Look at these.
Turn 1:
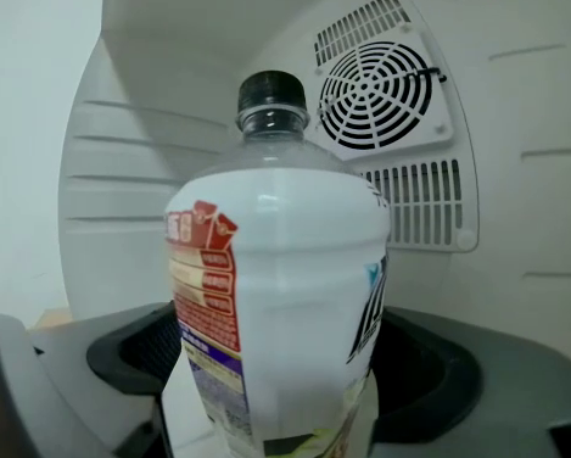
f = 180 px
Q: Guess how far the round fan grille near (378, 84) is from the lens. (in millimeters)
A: The round fan grille near (378, 84) is at a depth of 90 millimeters.
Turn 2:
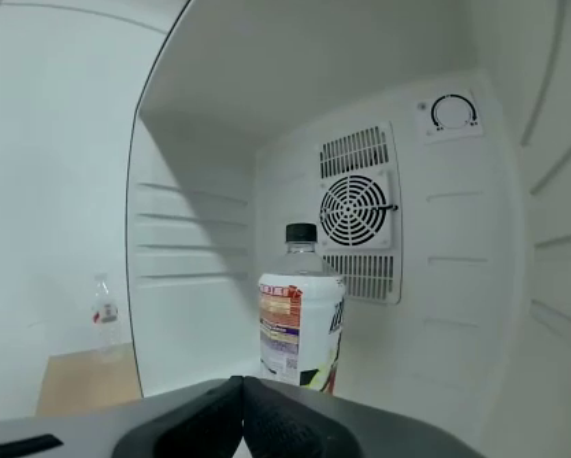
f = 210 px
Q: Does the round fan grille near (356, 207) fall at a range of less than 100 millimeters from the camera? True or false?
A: False.
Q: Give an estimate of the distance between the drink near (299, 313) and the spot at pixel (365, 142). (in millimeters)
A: As the crow flies, the drink near (299, 313) to the spot at pixel (365, 142) is 208 millimeters.
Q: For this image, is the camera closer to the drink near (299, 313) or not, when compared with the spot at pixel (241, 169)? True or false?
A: True.
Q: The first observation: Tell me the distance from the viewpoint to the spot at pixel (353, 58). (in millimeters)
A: The camera sees the spot at pixel (353, 58) at a depth of 100 millimeters.
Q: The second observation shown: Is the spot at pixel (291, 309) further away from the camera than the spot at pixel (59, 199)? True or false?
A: False.
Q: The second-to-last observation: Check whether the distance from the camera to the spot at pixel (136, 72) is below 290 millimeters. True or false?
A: True.
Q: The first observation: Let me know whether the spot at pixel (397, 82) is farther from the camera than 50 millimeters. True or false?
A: True.
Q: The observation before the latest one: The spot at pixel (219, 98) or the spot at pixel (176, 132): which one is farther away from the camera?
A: In terms of distance to the camera, between the spot at pixel (219, 98) and the spot at pixel (176, 132) the larger belongs to the spot at pixel (219, 98).
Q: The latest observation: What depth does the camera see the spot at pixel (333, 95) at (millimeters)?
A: The spot at pixel (333, 95) lies at roughly 244 millimeters from the camera.
